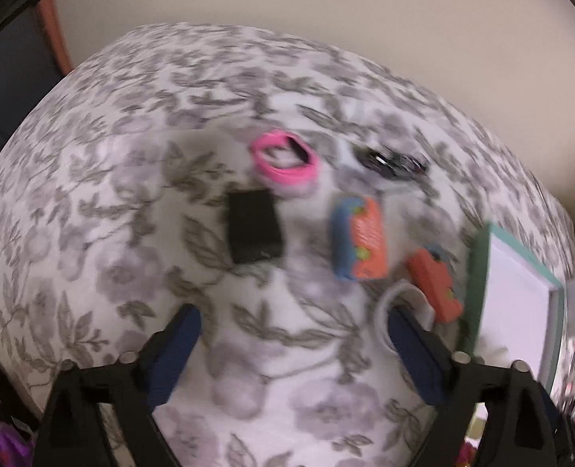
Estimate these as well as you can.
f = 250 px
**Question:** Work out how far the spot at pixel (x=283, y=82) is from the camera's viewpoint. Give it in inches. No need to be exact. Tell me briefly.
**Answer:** Maybe 11 inches.

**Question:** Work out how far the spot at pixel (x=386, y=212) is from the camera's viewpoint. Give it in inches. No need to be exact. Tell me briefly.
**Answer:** Maybe 9 inches.

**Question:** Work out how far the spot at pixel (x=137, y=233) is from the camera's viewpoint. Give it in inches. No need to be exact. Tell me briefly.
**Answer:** Maybe 8 inches.

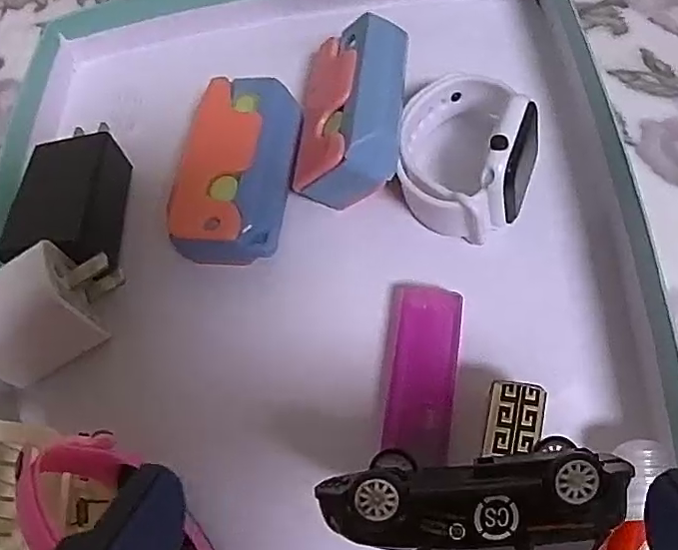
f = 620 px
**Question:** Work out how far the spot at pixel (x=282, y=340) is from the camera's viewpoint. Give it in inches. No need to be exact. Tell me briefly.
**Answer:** Maybe 8 inches.

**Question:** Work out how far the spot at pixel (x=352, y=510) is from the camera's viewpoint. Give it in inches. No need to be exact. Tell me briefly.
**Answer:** Maybe 5 inches.

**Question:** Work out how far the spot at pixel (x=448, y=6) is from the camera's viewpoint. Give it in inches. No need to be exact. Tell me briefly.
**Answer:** Maybe 10 inches.

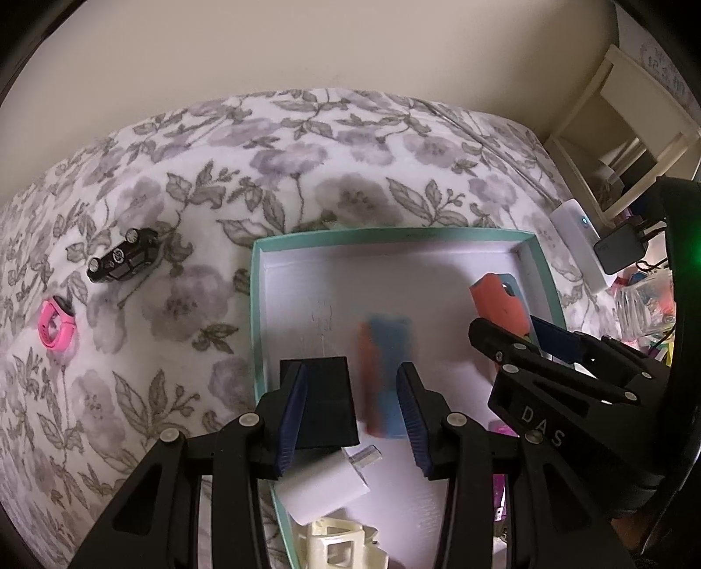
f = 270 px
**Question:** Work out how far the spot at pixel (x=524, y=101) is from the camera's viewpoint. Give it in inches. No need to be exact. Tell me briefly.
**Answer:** Maybe 12 inches.

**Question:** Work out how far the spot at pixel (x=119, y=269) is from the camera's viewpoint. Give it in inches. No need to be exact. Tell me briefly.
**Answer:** Maybe 6 inches.

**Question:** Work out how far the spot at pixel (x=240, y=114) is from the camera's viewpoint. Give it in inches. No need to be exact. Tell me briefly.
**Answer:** Maybe 10 inches.

